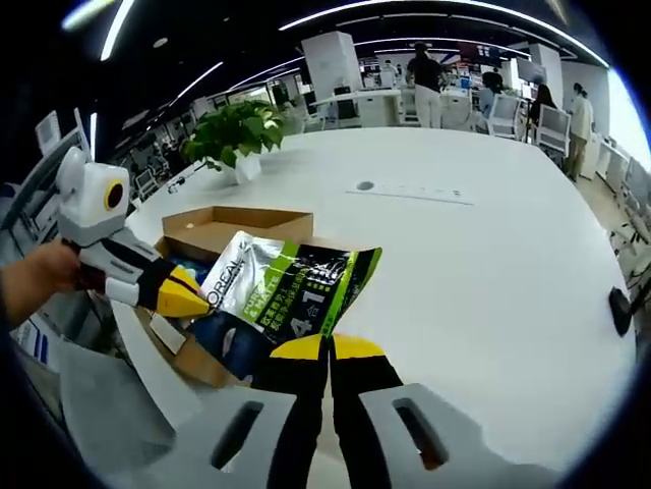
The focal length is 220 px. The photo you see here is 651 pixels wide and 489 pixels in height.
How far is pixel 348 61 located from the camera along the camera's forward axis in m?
3.898

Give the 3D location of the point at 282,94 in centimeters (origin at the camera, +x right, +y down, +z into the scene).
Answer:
(-131.1, -433.2, 516.0)

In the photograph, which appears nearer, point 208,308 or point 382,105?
point 208,308

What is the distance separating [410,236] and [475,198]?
0.200m

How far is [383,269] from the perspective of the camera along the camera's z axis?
0.302 meters

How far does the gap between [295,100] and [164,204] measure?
5.562 metres

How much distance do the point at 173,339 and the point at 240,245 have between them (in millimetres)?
166

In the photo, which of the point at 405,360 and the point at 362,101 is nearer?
the point at 405,360

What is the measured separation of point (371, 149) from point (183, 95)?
6785mm

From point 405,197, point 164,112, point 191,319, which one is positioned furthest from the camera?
point 164,112

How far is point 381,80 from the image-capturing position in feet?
12.850

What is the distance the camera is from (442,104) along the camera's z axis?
6.418 ft

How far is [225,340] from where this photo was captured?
5.52 inches

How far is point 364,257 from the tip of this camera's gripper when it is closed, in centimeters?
5.2

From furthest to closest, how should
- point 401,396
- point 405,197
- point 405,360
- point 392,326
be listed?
point 405,197 → point 392,326 → point 405,360 → point 401,396

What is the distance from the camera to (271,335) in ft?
0.461

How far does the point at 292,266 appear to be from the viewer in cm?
17.1

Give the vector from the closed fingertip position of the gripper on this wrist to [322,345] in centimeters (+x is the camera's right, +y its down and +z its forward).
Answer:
(-1.3, -0.5, -3.3)

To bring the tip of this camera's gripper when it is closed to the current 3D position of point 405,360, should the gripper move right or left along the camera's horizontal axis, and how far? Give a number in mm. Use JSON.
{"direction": "right", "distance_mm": 75}

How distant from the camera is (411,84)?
194.1 centimetres

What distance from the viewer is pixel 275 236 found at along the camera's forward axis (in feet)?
0.866

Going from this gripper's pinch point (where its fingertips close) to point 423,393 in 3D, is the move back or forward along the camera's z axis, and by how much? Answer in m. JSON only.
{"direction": "back", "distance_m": 0.075}

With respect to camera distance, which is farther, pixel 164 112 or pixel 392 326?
pixel 164 112

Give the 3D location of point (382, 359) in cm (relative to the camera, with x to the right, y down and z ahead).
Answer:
(2.3, 4.9, 7.8)

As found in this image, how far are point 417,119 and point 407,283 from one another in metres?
2.833

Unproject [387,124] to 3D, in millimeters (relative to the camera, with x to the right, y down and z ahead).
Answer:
(862, -1663, 2662)

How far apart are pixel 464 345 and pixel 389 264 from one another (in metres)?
0.160
